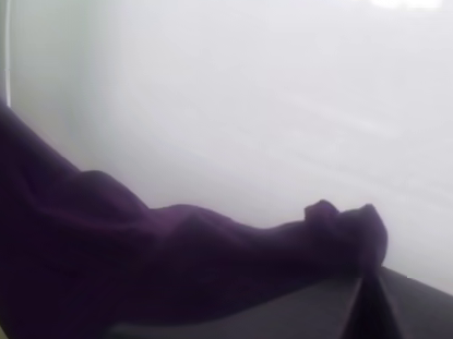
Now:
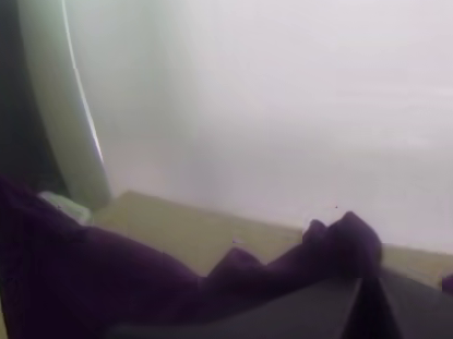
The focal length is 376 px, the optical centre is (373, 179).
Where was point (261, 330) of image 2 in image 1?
on the gripper
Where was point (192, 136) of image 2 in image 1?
[95, 142]
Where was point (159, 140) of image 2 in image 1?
[64, 132]
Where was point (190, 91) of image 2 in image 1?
[103, 94]
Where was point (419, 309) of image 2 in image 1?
on the gripper
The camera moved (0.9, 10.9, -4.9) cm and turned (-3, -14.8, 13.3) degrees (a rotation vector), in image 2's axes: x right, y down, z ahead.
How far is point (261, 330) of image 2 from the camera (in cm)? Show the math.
In image 1: it moves with the camera, so can't triangulate
Depth by eye ≈ 5.0 cm
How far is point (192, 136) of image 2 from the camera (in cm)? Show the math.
In image 1: (95, 142)
Lens distortion: too large to triangulate
Depth by eye ≈ 86.5 cm
